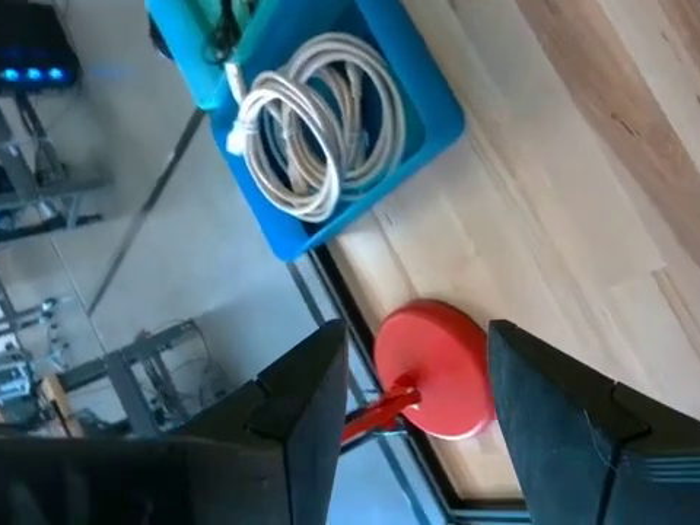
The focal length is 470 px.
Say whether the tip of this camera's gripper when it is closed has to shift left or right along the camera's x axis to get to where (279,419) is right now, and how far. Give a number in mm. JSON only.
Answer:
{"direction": "left", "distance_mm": 27}

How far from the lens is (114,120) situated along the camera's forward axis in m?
3.12

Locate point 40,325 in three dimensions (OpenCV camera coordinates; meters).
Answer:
(-3.101, 0.639, 4.905)

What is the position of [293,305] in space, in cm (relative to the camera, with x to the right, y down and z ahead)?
(-26.2, 20.4, 226.0)

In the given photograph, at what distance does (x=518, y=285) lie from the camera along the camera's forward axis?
0.40 metres

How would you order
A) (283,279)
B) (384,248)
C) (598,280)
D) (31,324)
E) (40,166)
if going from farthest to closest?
(31,324) → (40,166) → (283,279) → (384,248) → (598,280)

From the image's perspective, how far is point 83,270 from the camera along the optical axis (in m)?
4.49

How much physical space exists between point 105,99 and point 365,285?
3221 mm

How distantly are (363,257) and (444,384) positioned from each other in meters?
0.16

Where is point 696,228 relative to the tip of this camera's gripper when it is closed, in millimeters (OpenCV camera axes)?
(209, -43, 184)

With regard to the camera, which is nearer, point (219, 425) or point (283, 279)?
point (219, 425)

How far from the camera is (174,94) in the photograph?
249.1cm

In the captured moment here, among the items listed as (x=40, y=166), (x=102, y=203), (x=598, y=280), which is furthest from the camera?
(x=102, y=203)

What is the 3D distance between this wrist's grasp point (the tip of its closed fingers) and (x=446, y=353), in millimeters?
351

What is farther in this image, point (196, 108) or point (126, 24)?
point (126, 24)

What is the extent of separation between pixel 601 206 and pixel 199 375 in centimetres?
315.4

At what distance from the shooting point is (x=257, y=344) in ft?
8.64

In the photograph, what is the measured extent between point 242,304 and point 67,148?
2180 mm

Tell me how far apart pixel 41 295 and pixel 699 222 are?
5885 mm

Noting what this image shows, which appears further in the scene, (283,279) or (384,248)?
(283,279)

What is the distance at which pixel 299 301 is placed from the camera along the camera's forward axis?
7.287 feet

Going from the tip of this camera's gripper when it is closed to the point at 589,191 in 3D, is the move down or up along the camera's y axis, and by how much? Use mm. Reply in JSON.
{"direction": "up", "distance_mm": 72}

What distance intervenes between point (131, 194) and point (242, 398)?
3.53m

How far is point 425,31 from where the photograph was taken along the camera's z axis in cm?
39.3

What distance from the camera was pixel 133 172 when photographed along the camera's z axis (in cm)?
315.9

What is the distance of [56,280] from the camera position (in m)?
4.71

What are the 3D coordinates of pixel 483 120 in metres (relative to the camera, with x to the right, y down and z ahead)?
(0.109, -0.116, 0.379)
